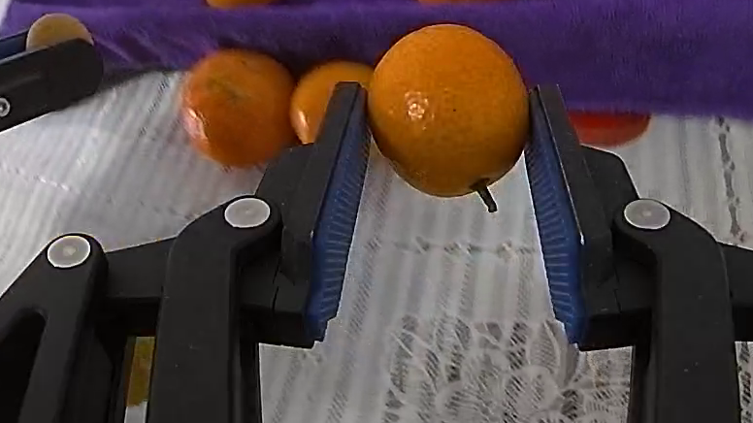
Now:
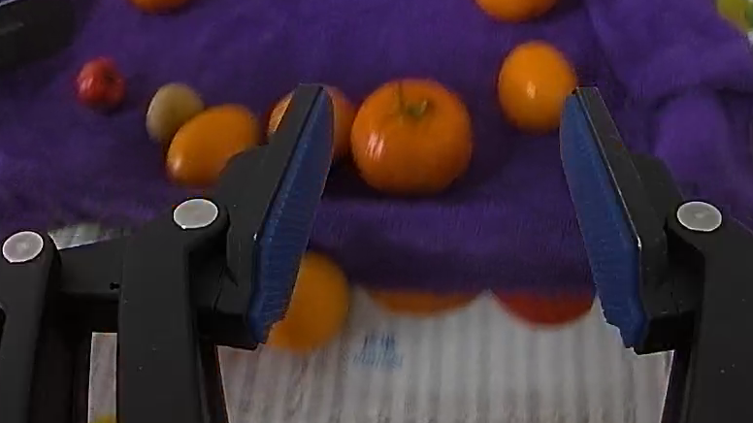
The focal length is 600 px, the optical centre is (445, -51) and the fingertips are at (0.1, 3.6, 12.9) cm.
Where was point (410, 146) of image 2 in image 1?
out of view
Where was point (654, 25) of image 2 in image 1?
out of view
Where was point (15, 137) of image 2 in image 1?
[92, 3]
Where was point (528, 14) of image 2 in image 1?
out of view
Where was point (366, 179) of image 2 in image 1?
out of view
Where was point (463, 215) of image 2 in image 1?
[515, 20]
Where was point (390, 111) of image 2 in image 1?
out of view
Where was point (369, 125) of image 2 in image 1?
out of view
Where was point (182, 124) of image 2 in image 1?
out of view
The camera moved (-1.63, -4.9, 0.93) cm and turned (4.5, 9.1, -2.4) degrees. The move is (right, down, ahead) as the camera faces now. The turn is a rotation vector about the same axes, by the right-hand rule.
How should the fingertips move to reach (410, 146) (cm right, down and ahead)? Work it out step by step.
Match in image 1: out of view, so can't triangulate
Estimated depth ≈ 19.5 cm
Right of the camera ≈ -1.2 cm
Down from the camera ≈ 6.7 cm
Offset = (right, down, depth) - fingertips = (-1.2, 6.7, 19.5) - (0.1, 3.6, 12.9) = (-1.3, 3.1, 6.6) cm
Between the fingers? no
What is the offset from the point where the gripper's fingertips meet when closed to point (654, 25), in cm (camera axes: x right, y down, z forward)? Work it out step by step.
Match in image 1: out of view, so can't triangulate
Estimated depth ≈ 24.2 cm
Right of the camera ≈ 8.9 cm
Down from the camera ≈ 3.2 cm
Offset = (right, down, depth) - fingertips = (8.9, 3.2, 24.2) - (0.1, 3.6, 12.9) = (8.8, -0.4, 11.3) cm
Between the fingers? no
